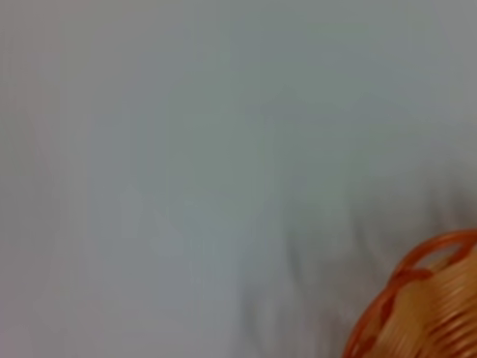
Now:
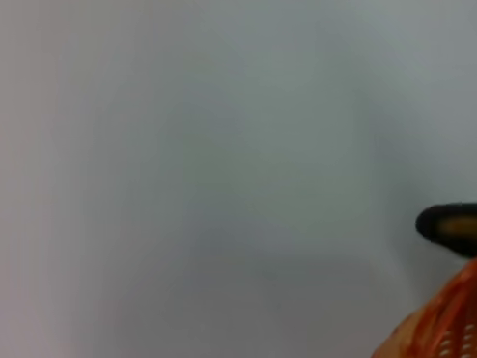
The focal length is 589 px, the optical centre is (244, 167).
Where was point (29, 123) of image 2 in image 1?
out of view
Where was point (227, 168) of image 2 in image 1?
out of view
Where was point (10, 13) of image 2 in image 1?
out of view
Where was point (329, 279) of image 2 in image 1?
out of view
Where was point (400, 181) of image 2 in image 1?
out of view
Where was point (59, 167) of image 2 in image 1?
out of view
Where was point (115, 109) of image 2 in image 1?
out of view
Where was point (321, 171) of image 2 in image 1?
out of view
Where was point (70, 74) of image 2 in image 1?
out of view
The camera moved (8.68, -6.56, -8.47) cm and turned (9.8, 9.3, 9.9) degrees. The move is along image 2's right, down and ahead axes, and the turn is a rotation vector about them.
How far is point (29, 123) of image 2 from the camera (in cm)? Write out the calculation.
In image 1: out of view, so can't triangulate
Depth by eye ≈ 32.7 cm
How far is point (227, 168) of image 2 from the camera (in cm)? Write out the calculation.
In image 1: out of view, so can't triangulate
Depth by eye ≈ 32.5 cm
